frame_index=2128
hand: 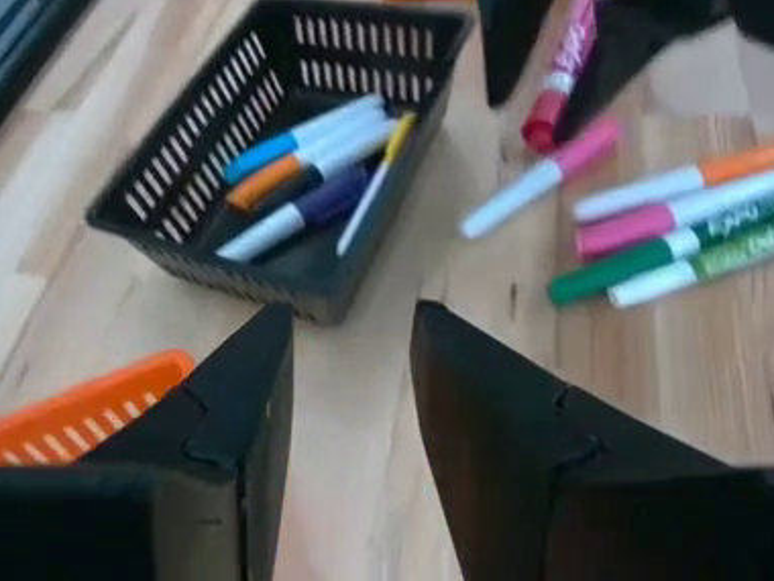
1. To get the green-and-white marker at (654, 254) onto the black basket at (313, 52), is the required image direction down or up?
Up.
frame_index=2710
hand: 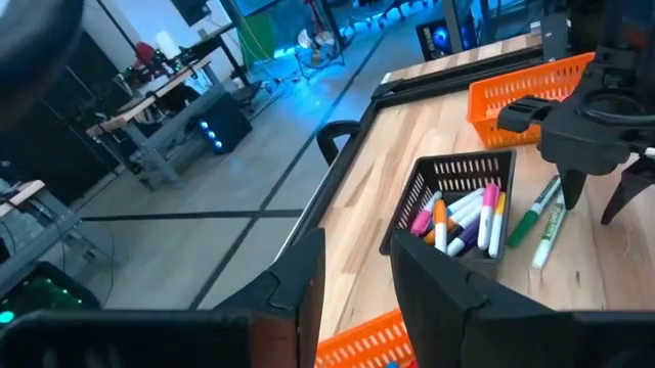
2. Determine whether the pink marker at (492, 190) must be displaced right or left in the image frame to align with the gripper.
Left.
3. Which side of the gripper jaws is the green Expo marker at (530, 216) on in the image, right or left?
Right.
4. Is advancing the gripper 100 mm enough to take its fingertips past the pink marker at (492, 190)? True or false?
False.
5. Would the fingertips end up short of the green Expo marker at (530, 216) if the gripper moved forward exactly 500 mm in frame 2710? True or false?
False.
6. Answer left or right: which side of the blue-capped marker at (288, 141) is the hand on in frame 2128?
Right.
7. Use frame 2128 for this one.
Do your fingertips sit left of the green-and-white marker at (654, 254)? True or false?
True.
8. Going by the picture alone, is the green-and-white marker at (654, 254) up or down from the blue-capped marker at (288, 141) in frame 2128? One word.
Down.
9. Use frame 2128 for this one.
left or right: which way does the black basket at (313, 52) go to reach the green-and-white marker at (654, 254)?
Right.
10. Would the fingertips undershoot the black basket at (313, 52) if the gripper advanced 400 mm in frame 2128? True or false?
False.
